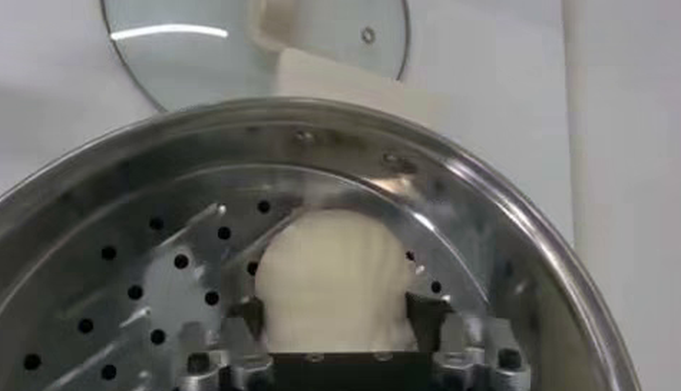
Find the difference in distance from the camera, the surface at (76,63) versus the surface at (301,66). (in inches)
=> 6.2
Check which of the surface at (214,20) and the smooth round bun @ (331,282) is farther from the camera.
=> surface at (214,20)
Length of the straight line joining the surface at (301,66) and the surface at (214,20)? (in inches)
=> 9.5
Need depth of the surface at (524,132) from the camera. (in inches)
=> 18.8
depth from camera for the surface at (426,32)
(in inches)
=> 18.6
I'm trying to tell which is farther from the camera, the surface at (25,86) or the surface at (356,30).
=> surface at (356,30)
